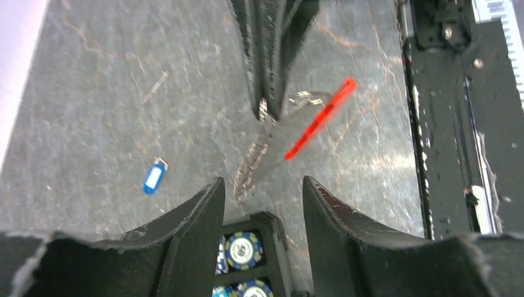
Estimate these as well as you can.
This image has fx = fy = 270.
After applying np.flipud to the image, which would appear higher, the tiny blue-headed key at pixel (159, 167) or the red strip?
the tiny blue-headed key
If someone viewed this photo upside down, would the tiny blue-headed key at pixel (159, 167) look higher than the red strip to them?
yes
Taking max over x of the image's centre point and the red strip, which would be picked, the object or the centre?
the object
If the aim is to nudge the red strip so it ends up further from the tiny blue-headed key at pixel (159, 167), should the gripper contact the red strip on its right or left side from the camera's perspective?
left
